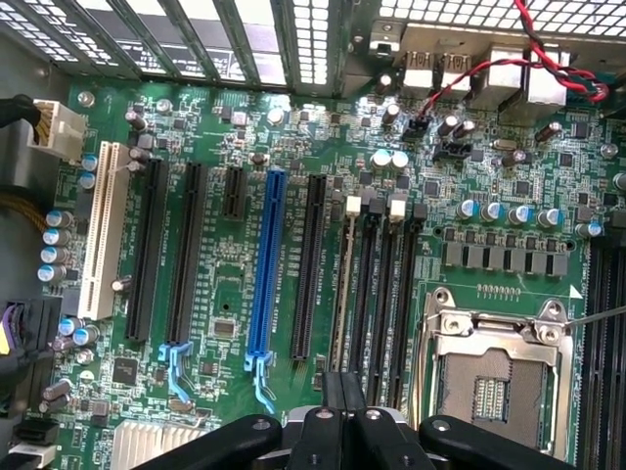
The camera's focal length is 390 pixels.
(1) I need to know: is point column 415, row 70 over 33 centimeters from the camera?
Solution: no
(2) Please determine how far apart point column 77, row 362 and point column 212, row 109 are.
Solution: approximately 14.7 centimeters
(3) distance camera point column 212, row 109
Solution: approximately 20.1 centimeters
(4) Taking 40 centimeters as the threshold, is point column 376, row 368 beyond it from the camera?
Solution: no
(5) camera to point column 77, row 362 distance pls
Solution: approximately 19.4 centimeters
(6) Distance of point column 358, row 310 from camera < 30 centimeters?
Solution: yes
